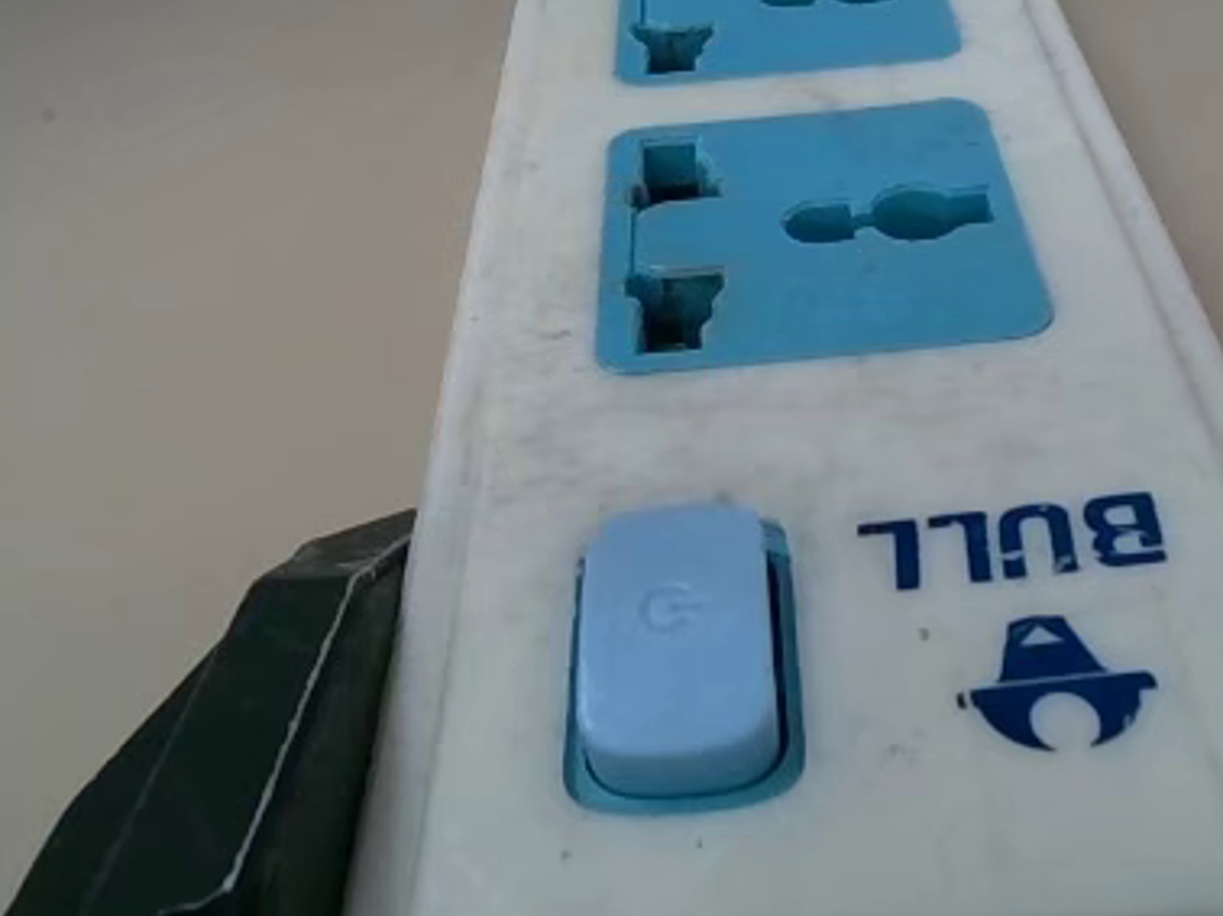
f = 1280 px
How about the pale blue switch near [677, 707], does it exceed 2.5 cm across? no
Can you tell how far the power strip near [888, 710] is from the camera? 6.7 cm
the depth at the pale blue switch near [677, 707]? 6.6 cm
